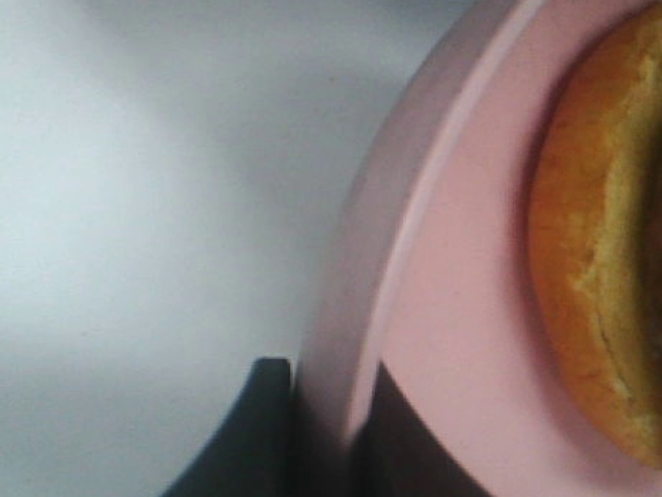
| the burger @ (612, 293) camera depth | 13.6 centimetres. |
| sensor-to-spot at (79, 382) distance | 23.1 centimetres. |
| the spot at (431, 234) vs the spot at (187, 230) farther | The spot at (187, 230). |
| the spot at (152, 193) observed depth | 23.1 centimetres. |
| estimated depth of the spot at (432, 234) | 13.7 centimetres. |
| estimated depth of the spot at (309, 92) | 25.7 centimetres. |
